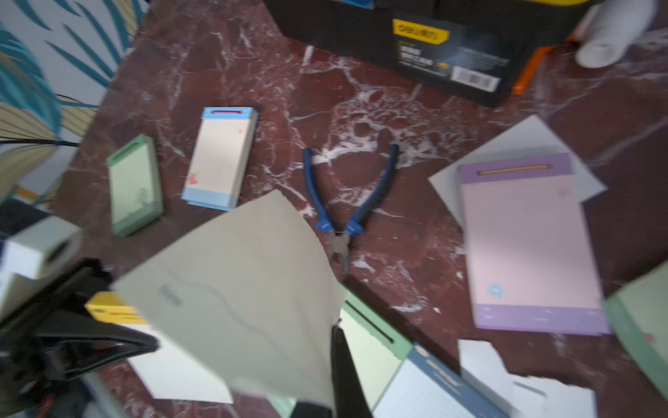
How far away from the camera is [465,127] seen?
0.267m

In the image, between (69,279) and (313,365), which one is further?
(69,279)

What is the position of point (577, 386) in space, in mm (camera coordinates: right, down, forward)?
(207, 140, 194)

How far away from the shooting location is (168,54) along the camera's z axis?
474 mm

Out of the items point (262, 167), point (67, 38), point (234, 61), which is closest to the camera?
point (262, 167)

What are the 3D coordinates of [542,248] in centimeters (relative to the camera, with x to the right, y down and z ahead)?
(19.1, 3.6, 20.9)

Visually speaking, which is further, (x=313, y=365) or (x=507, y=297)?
(x=507, y=297)

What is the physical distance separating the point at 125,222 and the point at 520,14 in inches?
21.11

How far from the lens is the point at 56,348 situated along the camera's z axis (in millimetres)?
189

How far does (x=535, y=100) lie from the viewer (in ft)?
0.821

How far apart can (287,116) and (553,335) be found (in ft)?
1.230

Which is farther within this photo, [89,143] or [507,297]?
[89,143]

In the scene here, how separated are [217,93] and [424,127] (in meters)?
0.346

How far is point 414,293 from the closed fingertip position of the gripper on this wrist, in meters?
0.179

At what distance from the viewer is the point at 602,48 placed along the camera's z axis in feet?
0.720

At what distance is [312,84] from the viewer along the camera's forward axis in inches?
13.66

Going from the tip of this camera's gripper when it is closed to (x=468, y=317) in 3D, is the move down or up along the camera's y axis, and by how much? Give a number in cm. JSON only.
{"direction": "down", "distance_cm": 5.0}

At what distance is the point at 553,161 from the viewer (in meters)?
0.217

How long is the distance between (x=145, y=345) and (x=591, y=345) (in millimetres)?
389

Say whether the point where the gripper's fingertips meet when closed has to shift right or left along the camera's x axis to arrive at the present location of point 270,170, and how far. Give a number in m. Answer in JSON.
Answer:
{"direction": "left", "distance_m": 0.085}

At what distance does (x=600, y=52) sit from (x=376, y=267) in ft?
0.950

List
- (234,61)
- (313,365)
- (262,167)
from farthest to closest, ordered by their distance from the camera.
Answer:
(234,61), (262,167), (313,365)

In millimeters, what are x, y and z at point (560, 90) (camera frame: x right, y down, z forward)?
(243, -112, 245)

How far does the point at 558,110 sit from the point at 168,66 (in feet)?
2.039

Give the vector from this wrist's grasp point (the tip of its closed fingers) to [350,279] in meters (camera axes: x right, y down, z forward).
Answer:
(0.025, 0.029, 0.174)

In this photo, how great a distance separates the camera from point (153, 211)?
1.234 feet

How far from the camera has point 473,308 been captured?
0.747 feet
